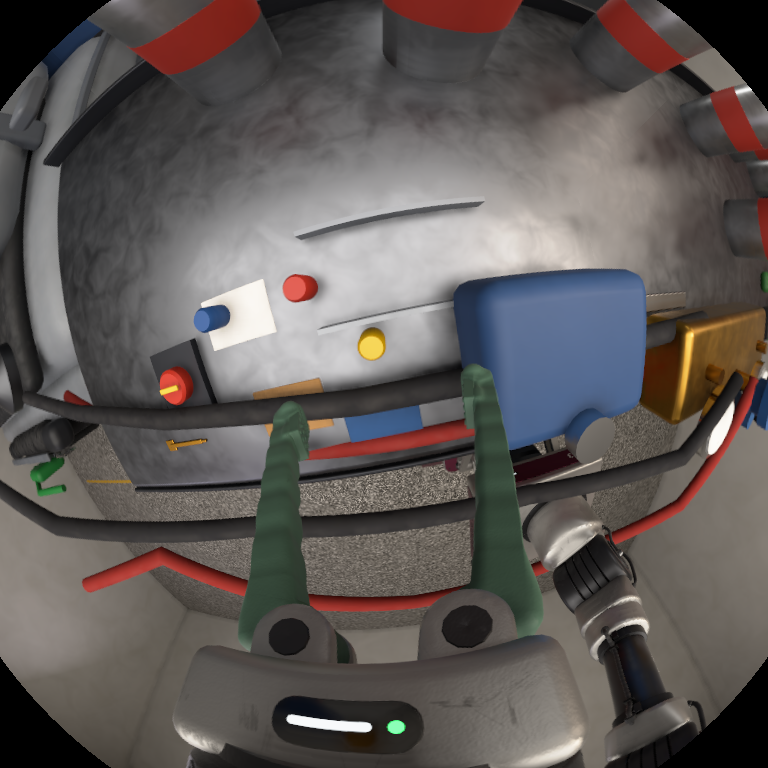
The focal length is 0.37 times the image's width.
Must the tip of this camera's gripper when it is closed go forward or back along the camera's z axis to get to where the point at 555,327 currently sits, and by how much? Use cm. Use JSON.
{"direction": "forward", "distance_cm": 10.1}

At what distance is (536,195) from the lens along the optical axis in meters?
0.355

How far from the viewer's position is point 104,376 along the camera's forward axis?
1.479 feet

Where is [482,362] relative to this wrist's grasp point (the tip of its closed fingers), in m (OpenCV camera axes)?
(0.115, -0.035, 0.142)

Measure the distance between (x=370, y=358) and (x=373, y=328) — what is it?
0.190 feet

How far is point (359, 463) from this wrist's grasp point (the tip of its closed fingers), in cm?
37.3

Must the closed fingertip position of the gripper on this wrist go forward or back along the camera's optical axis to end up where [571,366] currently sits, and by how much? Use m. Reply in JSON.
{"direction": "forward", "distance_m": 0.116}

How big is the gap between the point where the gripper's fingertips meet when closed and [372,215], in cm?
29.8

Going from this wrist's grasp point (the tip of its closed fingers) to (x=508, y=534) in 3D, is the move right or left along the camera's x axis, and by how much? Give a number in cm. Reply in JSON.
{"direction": "right", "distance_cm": 3.1}

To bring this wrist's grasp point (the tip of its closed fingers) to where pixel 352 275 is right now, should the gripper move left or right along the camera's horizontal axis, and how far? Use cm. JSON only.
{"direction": "left", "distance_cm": 4.7}

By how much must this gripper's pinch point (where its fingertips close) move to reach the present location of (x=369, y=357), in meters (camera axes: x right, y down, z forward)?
(-0.019, -0.047, 0.214)

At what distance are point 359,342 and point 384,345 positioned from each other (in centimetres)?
3.4

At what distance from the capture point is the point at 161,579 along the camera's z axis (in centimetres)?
223.0

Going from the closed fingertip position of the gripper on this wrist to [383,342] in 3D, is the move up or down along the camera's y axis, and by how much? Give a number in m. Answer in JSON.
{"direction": "up", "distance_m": 0.067}

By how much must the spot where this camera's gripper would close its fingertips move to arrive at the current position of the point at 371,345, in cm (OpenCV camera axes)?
(-1.6, -6.2, 20.9)

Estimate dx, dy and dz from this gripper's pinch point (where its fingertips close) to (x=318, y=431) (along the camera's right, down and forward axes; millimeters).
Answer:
(-116, 74, 320)

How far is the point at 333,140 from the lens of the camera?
32.7 centimetres

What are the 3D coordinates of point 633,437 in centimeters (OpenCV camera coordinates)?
(187.5, 40.2, 152.7)

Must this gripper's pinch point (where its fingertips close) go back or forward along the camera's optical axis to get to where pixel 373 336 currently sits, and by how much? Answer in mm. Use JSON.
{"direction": "forward", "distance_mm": 205}
